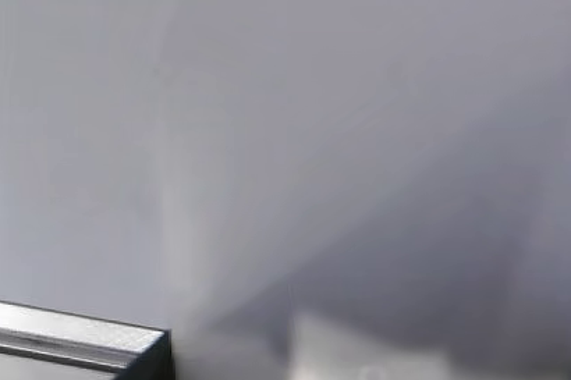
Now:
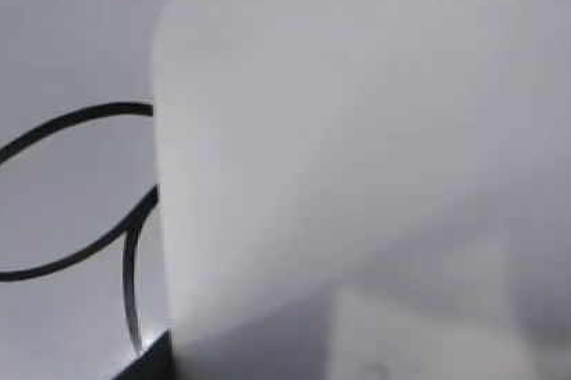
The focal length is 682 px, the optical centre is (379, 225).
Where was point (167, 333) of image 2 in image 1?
on the gripper
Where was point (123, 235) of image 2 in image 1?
out of view
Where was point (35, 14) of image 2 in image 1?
out of view
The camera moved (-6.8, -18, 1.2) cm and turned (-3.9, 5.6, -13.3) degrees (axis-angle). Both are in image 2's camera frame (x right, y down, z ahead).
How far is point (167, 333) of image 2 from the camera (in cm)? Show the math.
In image 1: it moves with the camera, so can't triangulate
Depth by eye ≈ 11.3 cm
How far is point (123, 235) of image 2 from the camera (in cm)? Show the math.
In image 1: out of view, so can't triangulate
Depth by eye ≈ 15.7 cm
